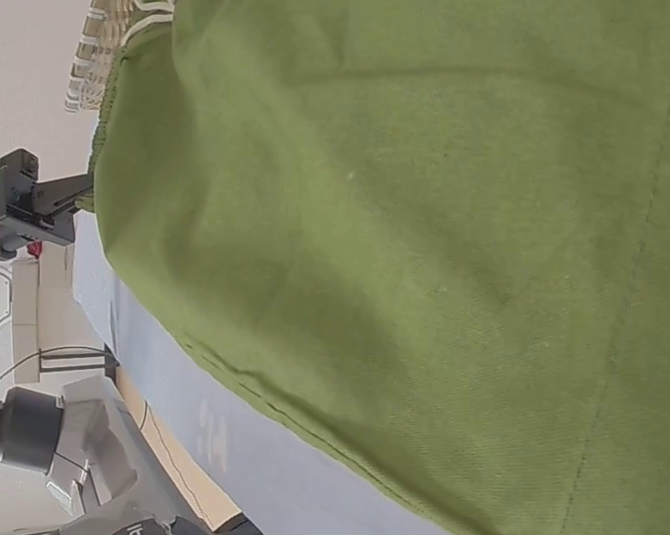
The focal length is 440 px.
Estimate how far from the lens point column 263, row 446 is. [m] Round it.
0.18 metres from the camera.
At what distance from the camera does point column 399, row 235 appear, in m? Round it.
0.11 metres from the camera.
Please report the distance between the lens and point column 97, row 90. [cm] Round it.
About 49 centimetres.
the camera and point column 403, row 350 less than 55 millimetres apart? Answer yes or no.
no
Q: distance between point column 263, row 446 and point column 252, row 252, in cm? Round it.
Best guess: 8 centimetres.
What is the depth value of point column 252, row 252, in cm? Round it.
Roughly 17 centimetres.
